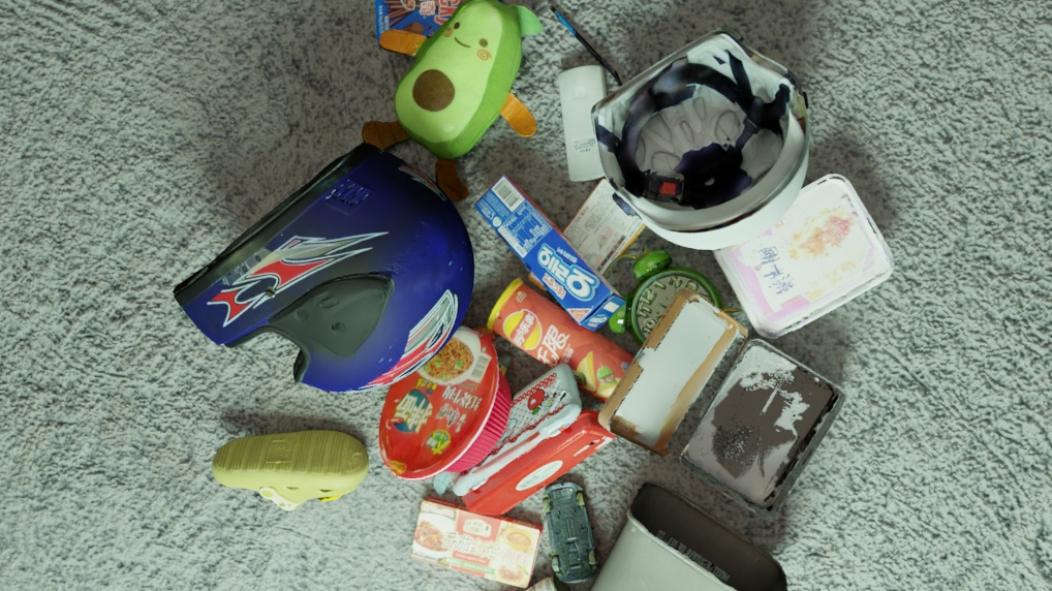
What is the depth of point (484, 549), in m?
1.16
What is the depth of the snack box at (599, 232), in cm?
114.6
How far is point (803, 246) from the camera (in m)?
1.07
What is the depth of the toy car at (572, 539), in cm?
114.9
